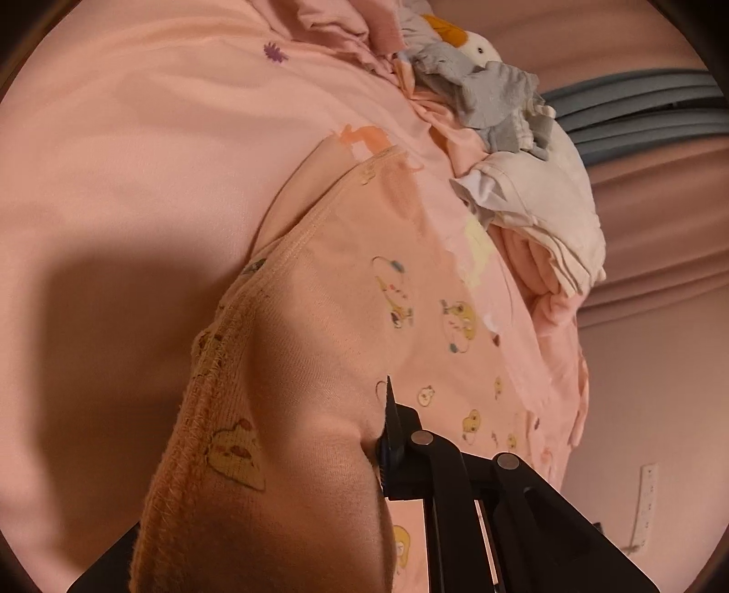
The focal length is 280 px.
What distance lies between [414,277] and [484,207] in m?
0.213

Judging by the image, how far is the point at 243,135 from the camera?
0.377 ft

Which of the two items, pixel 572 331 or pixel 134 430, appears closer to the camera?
pixel 134 430

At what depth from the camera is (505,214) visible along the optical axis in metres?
0.315

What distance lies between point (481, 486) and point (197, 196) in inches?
5.79

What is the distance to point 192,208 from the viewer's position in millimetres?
94

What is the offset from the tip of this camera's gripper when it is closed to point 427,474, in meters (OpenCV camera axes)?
(0.018, 0.011, -0.062)

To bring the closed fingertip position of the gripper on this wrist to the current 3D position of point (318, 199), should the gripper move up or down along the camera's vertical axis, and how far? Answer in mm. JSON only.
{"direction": "up", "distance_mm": 96}

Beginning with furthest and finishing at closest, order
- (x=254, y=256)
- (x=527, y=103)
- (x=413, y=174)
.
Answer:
(x=527, y=103), (x=413, y=174), (x=254, y=256)

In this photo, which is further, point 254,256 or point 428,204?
point 428,204

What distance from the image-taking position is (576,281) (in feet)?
1.009

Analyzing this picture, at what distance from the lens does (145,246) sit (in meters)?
0.079

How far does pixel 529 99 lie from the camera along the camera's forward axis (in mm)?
314

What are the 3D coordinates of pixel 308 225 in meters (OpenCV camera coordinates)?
(-0.026, -0.041, 0.125)

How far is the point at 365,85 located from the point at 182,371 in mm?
303

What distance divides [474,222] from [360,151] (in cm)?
15.3

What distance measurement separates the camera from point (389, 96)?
0.842 ft

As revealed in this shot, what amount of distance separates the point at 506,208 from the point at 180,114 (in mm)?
351

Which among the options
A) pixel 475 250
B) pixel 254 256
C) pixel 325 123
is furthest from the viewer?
pixel 475 250

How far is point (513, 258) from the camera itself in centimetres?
37.5

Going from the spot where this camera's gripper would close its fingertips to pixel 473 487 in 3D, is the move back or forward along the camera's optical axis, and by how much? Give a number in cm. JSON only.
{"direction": "back", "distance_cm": 6.5}

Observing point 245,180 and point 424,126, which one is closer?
point 245,180

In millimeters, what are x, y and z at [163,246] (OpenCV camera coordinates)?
(-76, -26, 84)

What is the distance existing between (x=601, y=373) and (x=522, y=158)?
136.1 cm

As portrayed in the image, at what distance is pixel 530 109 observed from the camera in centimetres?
31.9

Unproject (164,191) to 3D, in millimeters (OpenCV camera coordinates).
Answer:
(-81, -50, 85)

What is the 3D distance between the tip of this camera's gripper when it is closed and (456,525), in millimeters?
87
